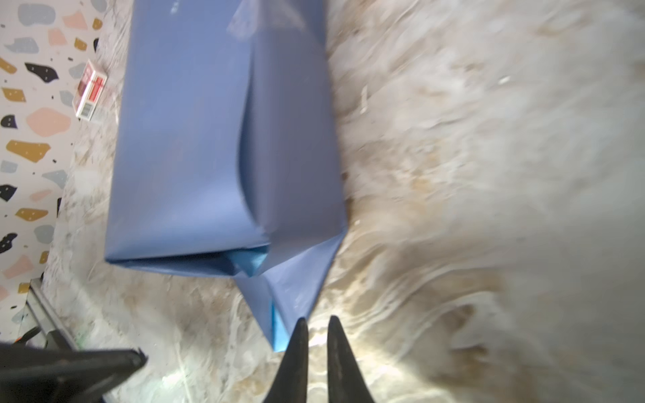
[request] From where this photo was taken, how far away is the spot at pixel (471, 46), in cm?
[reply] 12.3 cm.
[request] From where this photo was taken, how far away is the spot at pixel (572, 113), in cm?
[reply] 10.0 cm.
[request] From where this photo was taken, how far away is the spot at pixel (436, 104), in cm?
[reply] 12.8 cm.
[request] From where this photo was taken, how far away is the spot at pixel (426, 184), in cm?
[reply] 12.5 cm.
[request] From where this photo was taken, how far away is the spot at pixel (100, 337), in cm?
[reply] 29.2 cm.
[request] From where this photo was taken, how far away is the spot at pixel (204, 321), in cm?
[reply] 19.9 cm.
